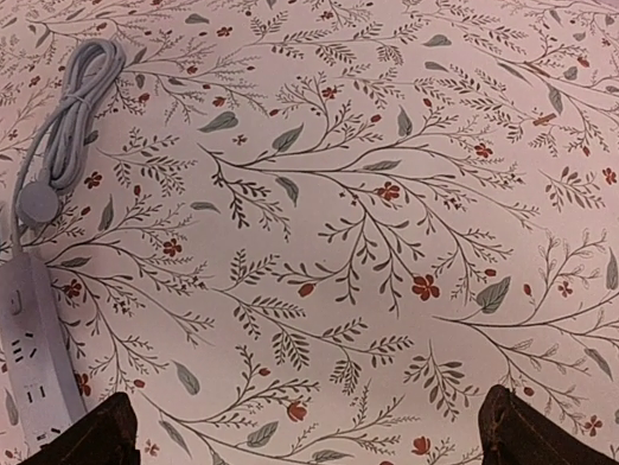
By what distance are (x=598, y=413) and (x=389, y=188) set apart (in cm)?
23.0

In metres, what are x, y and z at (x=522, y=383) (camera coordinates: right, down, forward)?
(0.141, 0.102, 0.231)

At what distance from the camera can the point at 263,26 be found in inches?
14.77

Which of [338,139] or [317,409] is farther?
[338,139]

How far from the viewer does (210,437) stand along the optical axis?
0.754ft

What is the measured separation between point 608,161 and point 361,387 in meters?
0.29

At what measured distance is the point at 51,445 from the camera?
0.07 metres

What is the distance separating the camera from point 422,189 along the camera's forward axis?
292 millimetres

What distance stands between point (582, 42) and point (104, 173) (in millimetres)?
523

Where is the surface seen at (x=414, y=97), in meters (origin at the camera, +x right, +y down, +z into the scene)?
(0.091, -0.115, 0.327)

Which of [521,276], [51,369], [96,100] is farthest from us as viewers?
[96,100]

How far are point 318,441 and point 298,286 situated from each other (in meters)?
0.10

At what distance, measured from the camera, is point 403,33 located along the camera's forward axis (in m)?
0.36

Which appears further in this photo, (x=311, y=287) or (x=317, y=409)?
(x=311, y=287)

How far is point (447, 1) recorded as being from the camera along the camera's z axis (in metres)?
0.39

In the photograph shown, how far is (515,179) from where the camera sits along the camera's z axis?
291 millimetres

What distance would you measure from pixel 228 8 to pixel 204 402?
387 millimetres

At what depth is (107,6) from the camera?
0.42 m

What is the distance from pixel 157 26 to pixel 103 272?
283 millimetres

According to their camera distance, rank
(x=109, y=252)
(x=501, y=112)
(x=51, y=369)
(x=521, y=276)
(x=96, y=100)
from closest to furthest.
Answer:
1. (x=51, y=369)
2. (x=521, y=276)
3. (x=109, y=252)
4. (x=501, y=112)
5. (x=96, y=100)

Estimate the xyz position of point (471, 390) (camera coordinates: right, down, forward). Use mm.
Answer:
(104, 102, 233)

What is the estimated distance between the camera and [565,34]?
0.36 meters

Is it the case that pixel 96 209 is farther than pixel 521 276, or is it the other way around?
pixel 96 209
